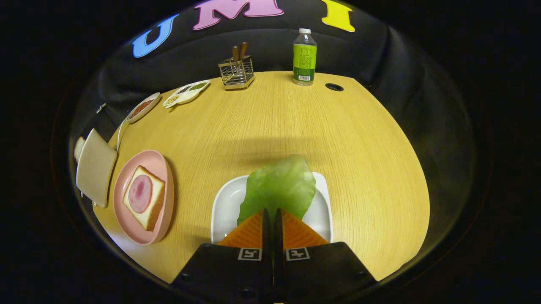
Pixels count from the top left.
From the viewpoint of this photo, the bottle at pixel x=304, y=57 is 0.26 meters away.
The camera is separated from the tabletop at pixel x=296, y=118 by 0.26 meters.
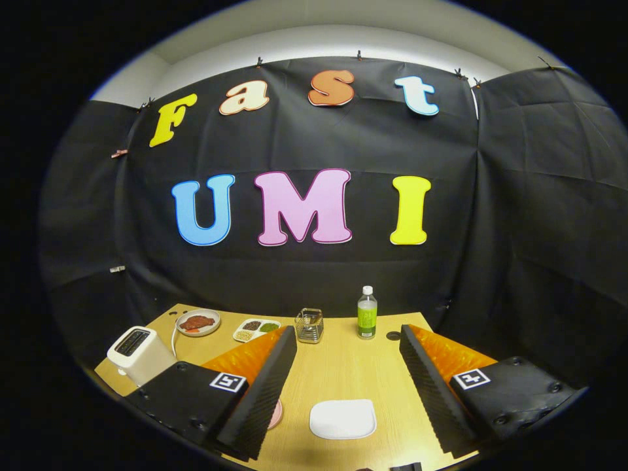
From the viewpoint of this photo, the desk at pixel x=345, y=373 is 0.47 meters away.
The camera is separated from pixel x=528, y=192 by 0.50 meters.
